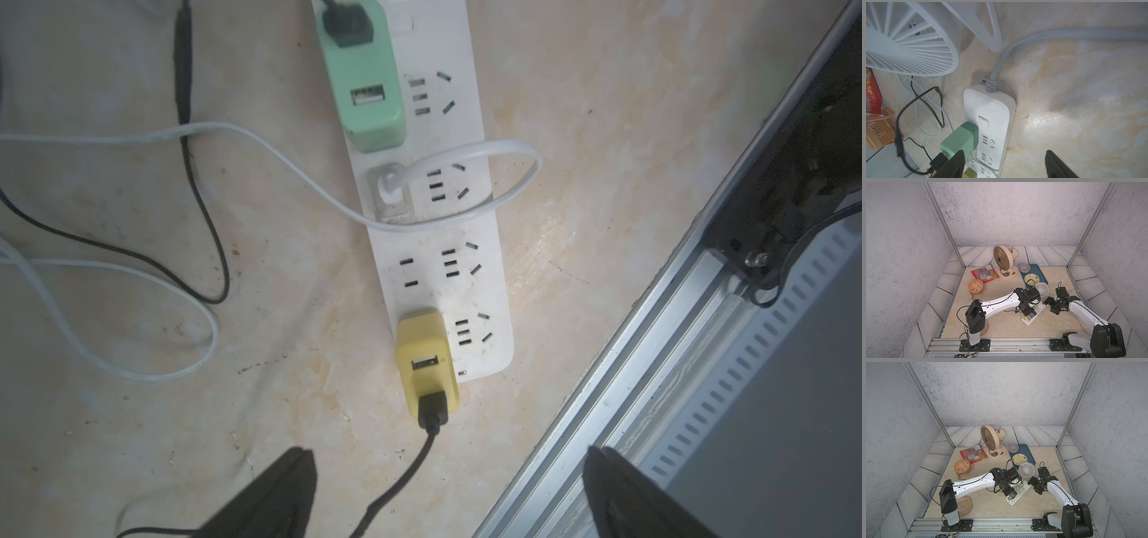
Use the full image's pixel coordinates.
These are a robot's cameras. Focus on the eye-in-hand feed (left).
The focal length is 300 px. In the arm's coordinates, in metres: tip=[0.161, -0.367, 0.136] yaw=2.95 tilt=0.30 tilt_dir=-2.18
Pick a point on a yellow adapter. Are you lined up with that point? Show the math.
Yellow adapter: at (426, 358)
Where the gripper would land: (421, 361)
Offset right in the picture ≈ 0.004 m
Offset up in the picture ≈ 0.001 m
Picture right, in the arm's axes = (cos(yaw), sin(yaw)) = (cos(2.95), sin(2.95)) = (-0.982, 0.190)
Picture up, in the arm's axes = (-sin(yaw), cos(yaw)) = (-0.190, -0.982)
Move = offset right × picture right + offset up × picture up = 0.004 × (-0.982, 0.190) + 0.001 × (-0.190, -0.982) = (-0.004, 0.000) m
New position = tip + move = (0.161, -0.367) + (-0.004, 0.000) = (0.157, -0.367) m
Distance to move = √((-0.004)² + 0.000²) = 0.004 m
Lined up (within 0.02 m)? 0.004 < 0.02, so yes
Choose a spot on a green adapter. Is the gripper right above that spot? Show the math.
Green adapter: at (368, 84)
Where the gripper would land: (421, 361)
Offset right in the picture ≈ -0.018 m
Offset up in the picture ≈ 0.113 m
Picture right, in the arm's axes = (cos(yaw), sin(yaw)) = (cos(2.95), sin(2.95)) = (-0.982, 0.190)
Picture up, in the arm's axes = (-sin(yaw), cos(yaw)) = (-0.190, -0.982)
Move = offset right × picture right + offset up × picture up = -0.018 × (-0.982, 0.190) + 0.113 × (-0.190, -0.982) = (-0.004, -0.114) m
New position = tip + move = (0.161, -0.367) + (-0.004, -0.114) = (0.157, -0.481) m
Distance to move = √((-0.004)² + (-0.114)²) = 0.114 m
Lined up (within 0.02 m)? 0.114 ≥ 0.02, so no
